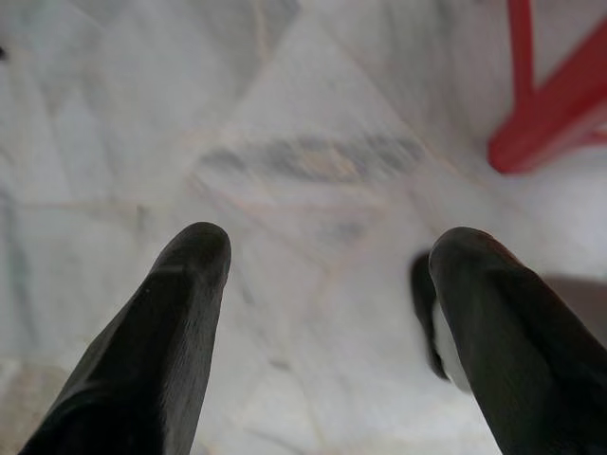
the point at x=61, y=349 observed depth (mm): 828
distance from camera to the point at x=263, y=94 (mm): 698
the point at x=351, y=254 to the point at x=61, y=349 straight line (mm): 668
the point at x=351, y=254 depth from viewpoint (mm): 650
